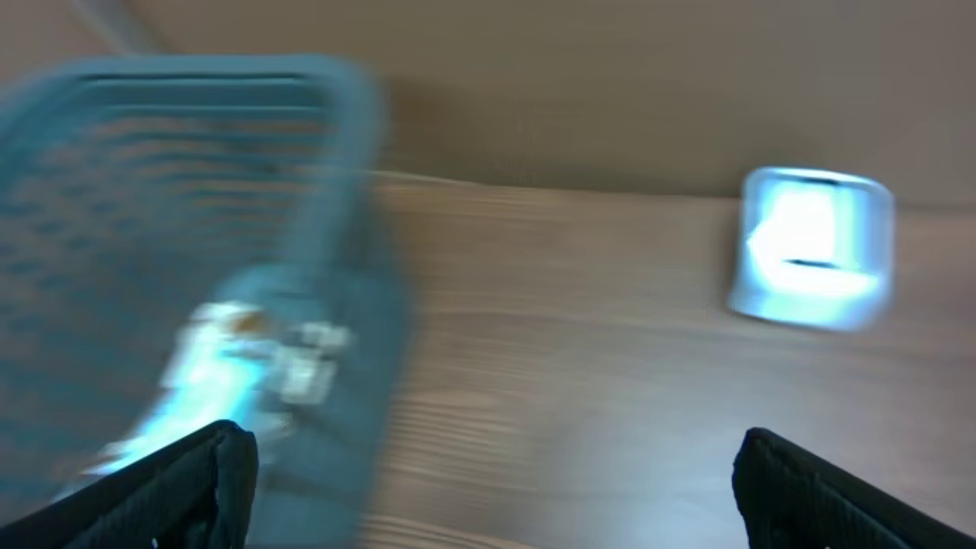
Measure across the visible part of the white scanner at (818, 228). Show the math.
Physical size ~ 14.4 cm
Edges: (806, 327), (826, 171)
Size in pixels = sqrt((826 - 806)**2 + (327 - 171)**2) = 157 px
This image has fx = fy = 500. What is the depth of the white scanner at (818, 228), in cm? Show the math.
Depth = focal length * physical size / size in pixels = 500 * 14.4 / 157 = 45.9 cm
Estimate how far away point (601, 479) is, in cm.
43.7
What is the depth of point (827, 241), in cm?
43.4
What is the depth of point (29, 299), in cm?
37.3
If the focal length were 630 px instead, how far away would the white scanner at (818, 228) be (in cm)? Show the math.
Depth = focal length * physical size / size in pixels = 630 * 14.4 / 157 = 57.8 cm
